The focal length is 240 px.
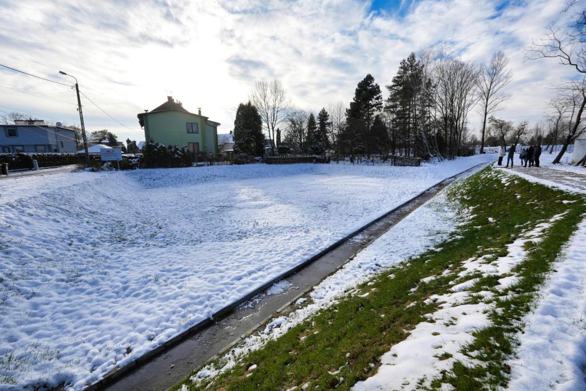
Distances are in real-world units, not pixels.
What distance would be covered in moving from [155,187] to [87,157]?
8.99m

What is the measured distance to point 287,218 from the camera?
12109 millimetres

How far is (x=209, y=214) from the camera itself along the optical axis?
12.9m

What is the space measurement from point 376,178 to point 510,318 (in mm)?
24239

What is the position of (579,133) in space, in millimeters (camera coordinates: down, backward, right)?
(-4683, -18328, 21747)

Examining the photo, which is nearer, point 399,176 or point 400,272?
point 400,272

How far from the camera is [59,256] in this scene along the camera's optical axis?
24.3 feet

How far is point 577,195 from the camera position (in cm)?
718

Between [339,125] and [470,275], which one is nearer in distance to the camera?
[470,275]

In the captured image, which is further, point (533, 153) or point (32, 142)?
point (32, 142)

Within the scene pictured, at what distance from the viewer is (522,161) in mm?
19875

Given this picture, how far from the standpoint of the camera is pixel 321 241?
9.31 meters

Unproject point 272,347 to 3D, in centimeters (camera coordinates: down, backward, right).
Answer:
(263, -420, -36)

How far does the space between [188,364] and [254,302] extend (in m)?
2.00

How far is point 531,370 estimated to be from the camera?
2223mm

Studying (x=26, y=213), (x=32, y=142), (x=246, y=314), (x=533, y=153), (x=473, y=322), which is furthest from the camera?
(x=32, y=142)

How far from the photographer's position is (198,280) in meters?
6.71

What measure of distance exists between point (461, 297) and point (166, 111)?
4130 cm

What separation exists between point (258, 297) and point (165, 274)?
293 cm

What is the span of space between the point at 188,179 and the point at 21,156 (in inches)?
684

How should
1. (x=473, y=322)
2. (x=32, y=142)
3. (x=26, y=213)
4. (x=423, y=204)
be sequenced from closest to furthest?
(x=473, y=322)
(x=26, y=213)
(x=423, y=204)
(x=32, y=142)

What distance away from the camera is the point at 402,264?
6.95 metres

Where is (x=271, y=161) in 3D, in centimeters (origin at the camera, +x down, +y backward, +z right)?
(-468, -3300, -293)
